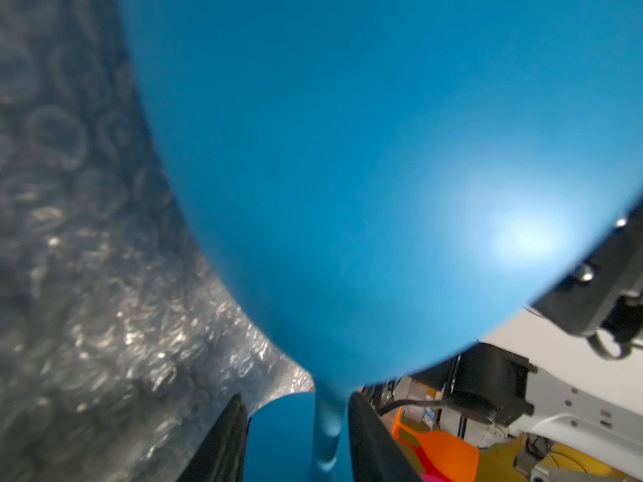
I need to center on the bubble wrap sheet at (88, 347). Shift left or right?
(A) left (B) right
A
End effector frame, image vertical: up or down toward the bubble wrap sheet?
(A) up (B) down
A
